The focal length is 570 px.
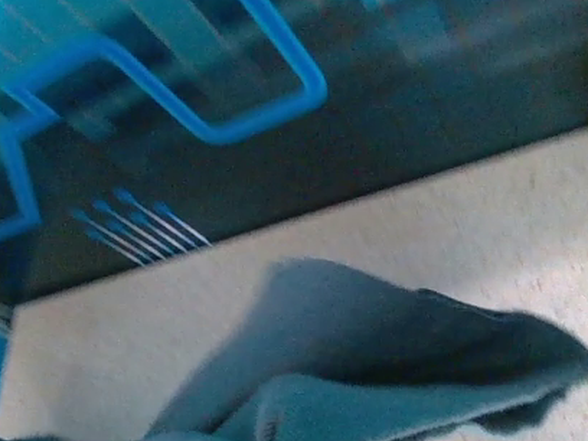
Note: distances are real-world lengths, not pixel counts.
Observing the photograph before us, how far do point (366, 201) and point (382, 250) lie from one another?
6.2cm

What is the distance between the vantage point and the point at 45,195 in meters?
0.597

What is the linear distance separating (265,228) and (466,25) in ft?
1.021

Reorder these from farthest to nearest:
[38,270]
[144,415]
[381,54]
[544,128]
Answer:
[38,270] → [144,415] → [544,128] → [381,54]

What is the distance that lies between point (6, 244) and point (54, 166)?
0.658 feet

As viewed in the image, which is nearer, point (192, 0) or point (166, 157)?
point (192, 0)

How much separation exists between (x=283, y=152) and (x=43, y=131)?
8.62 inches

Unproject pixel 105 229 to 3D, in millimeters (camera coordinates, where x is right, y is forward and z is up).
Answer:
(-221, 656, -11)

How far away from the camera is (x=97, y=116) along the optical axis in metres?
0.496

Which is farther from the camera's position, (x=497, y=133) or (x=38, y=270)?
(x=38, y=270)

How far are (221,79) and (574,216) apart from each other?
0.308 m

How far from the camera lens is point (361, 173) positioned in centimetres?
56.2

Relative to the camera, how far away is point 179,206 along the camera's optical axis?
61.6cm

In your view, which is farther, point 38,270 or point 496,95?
point 38,270

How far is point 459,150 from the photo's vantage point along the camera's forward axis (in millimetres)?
532

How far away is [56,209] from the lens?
2.040ft

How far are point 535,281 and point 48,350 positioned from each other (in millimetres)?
625

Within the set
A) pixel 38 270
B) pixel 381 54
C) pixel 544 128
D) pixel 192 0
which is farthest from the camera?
pixel 38 270

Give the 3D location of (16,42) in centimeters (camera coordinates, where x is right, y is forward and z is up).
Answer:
(-20.9, 42.8, 13.3)

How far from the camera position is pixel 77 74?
1.490 feet

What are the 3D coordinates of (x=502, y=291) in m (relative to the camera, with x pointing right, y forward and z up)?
(0.173, 0.473, -0.060)

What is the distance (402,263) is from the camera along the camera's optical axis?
1.750 feet

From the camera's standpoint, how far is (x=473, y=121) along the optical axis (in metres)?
0.498
